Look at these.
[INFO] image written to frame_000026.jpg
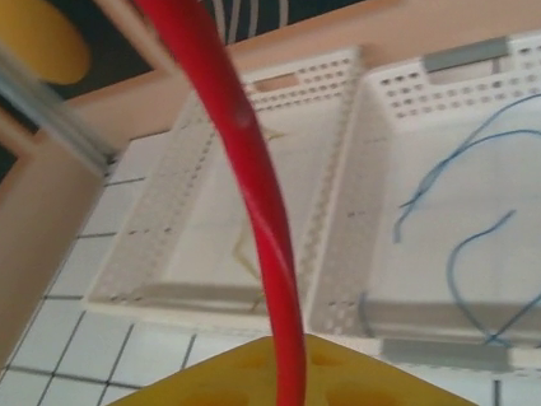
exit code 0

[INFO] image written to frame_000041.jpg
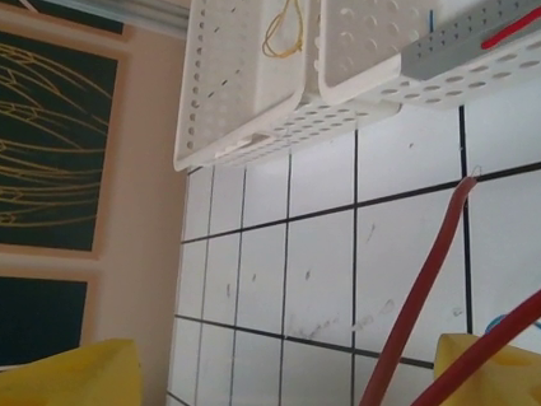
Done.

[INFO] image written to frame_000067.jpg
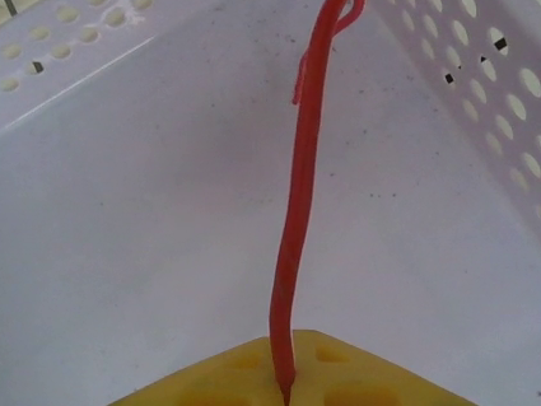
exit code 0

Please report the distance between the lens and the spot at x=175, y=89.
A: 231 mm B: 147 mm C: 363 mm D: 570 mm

A

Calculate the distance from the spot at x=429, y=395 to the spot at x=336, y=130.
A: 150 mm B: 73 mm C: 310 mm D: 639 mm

A

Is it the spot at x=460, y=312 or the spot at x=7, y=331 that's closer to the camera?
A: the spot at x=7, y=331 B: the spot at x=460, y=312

B

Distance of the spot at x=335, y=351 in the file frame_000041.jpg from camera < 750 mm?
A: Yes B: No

A

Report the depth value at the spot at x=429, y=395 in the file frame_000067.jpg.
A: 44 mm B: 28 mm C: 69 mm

C

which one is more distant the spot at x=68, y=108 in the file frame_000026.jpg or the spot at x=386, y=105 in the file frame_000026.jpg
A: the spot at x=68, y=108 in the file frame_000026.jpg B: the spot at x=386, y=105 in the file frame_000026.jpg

A

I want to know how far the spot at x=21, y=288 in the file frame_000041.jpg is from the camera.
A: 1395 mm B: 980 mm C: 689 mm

C

